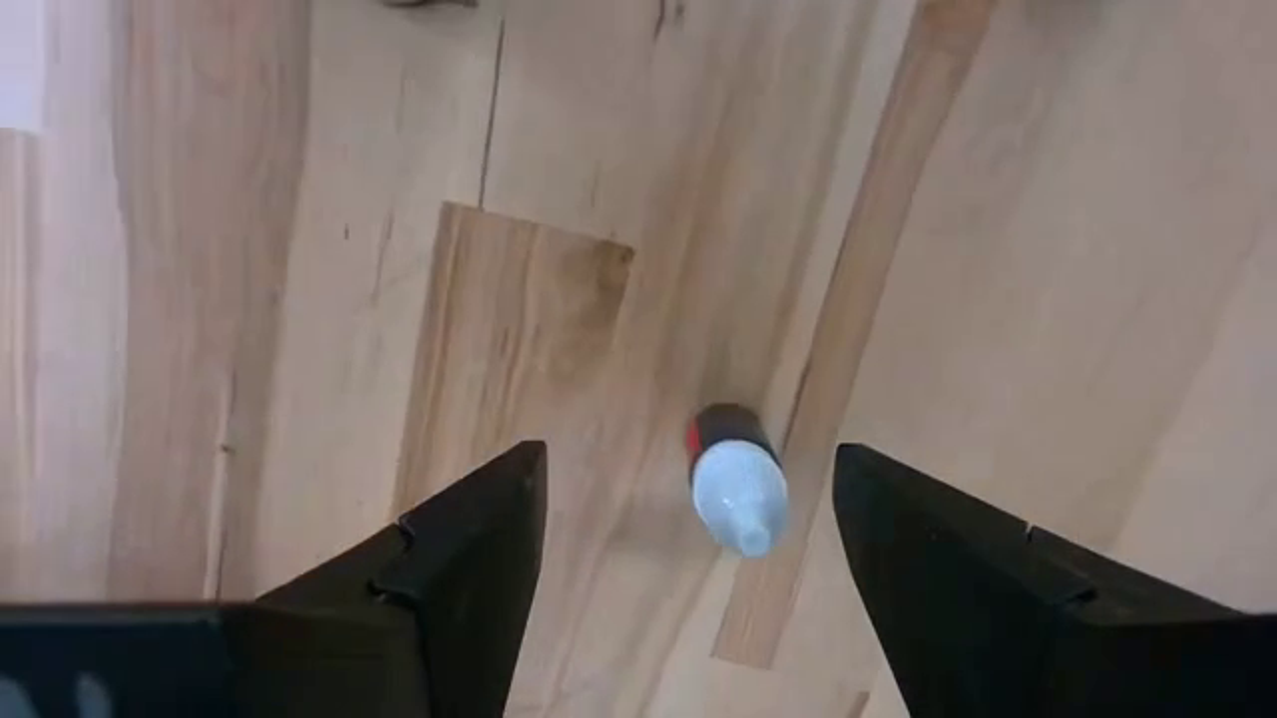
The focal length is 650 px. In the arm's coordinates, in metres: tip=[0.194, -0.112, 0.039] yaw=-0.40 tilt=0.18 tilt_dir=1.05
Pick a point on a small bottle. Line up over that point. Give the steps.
Small bottle: pixel (739, 477)
Going straight down, the gripper lands at: (689, 433)
Gap right in the picture: about 0.008 m
Gap up in the picture: about -0.003 m
Picture right, in the arm's axes = (cos(yaw), sin(yaw)) = (cos(-0.40), sin(-0.40)) = (0.921, -0.389)
Picture up, in the arm's axes = (-sin(yaw), cos(yaw)) = (0.389, 0.921)
Move = gap right * picture right + gap up * picture up = 0.008 * (0.921, -0.389) + (-0.003) * (0.389, 0.921) = (0.006, -0.006) m
Goal = tip + move = (0.194, -0.112) + (0.006, -0.006) = (0.200, -0.118) m
Length of the move = sqrt(0.006^2 + (-0.006)^2) = 0.008 m
Lined up before the move (within 0.02 m)? 0.008 < 0.02, so yes
